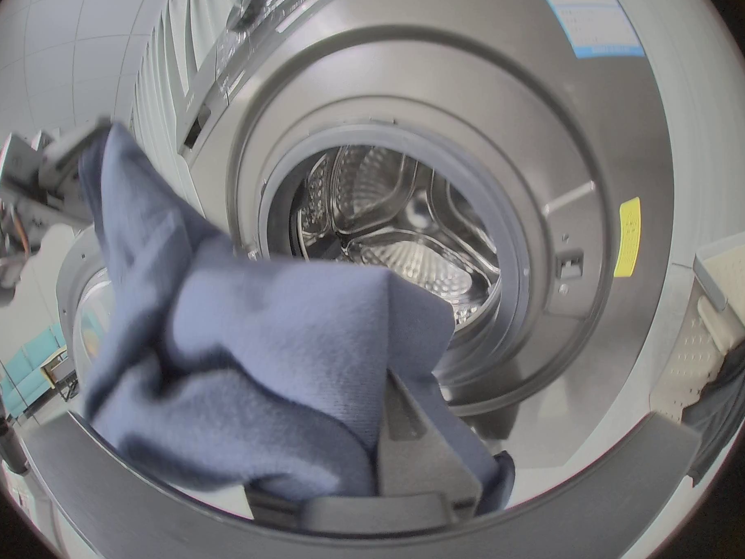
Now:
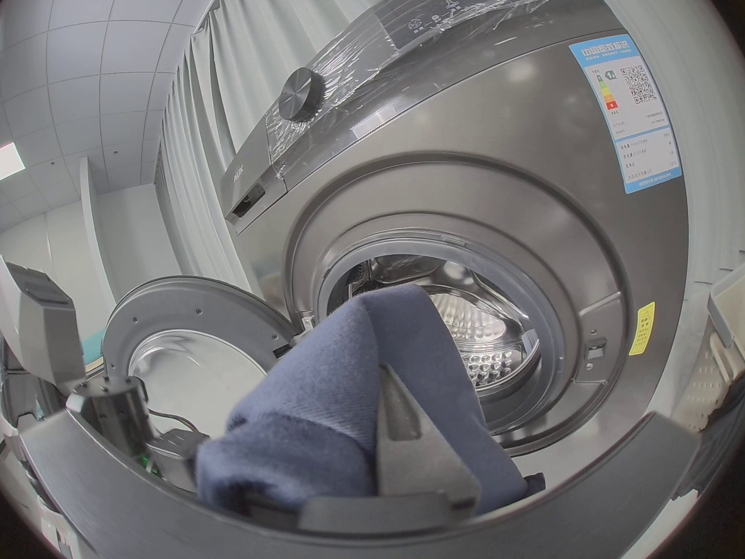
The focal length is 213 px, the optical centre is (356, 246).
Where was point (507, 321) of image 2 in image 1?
[474, 274]
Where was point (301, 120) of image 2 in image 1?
[244, 30]
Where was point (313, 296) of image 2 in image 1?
[254, 221]
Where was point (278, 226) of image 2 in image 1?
[222, 146]
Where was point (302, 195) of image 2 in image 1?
[242, 104]
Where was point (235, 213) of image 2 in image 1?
[186, 144]
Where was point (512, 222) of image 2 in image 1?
[453, 93]
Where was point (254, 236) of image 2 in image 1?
[203, 165]
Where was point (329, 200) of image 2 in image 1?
[267, 105]
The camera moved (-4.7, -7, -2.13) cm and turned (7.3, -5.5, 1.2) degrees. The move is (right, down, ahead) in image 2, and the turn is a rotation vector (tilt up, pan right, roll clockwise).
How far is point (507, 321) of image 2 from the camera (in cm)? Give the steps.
Same point in image 1: (474, 274)
Lens distortion: too large to triangulate
Depth by eye ~ 42.8 cm
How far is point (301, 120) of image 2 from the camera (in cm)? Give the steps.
Same point in image 1: (244, 30)
Lens distortion: too large to triangulate
Depth by eye ~ 19.8 cm
